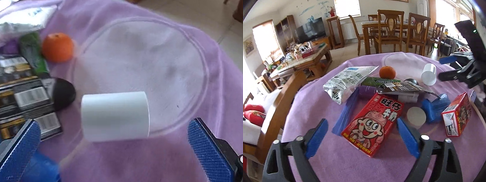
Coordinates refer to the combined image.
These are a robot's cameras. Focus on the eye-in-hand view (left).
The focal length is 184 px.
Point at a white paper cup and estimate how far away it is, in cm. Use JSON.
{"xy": [115, 115], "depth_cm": 13.2}
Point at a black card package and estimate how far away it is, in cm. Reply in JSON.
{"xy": [16, 93], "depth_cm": 15.7}
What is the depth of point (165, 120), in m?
0.16
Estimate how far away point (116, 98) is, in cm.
14.1
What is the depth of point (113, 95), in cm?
14.5
